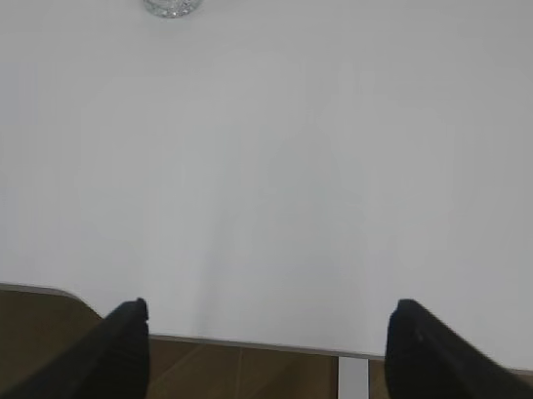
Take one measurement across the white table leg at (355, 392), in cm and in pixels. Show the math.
True size: about 7.0 cm
Endpoints: (337, 392), (369, 392)
Size in the image = 369 - 337 = 32 px
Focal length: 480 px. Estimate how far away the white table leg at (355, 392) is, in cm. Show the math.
Distance from the camera = focal length * true size / size in the image = 480 * 7.0 / 32 = 105.0 cm
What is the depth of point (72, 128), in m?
0.388
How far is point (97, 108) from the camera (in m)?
0.398
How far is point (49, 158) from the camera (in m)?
0.375
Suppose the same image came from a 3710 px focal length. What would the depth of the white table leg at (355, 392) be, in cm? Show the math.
Distance from the camera = focal length * true size / size in the image = 3710 * 7.0 / 32 = 811.6 cm
